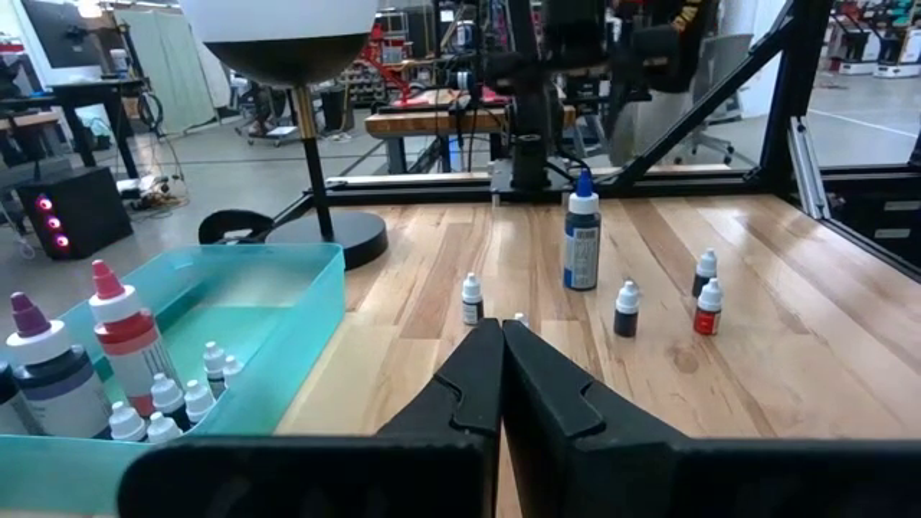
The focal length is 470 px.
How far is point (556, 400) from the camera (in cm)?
6.7
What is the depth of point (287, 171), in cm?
394.3
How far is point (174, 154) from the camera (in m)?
4.19
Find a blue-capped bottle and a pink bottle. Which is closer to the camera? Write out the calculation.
Blue-capped bottle: at (583, 216), depth: about 44.1 cm
Pink bottle: at (125, 330), depth: about 31.1 cm
Comparison: 31.1 < 44.1
Closer to the camera: pink bottle
